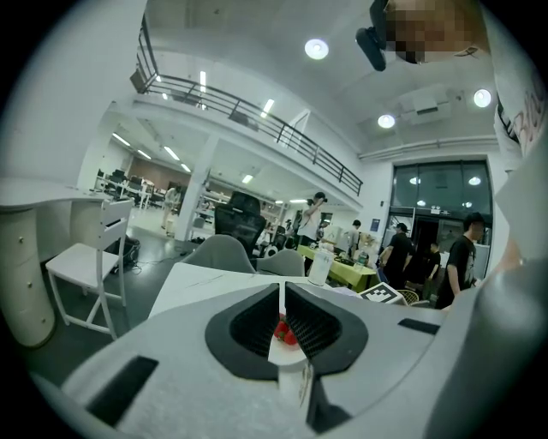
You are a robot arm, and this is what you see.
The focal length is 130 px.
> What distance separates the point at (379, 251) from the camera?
Somewhere near 12.8 ft.
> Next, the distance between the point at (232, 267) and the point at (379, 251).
Roughly 16.7 ft.
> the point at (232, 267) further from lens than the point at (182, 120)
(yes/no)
No.
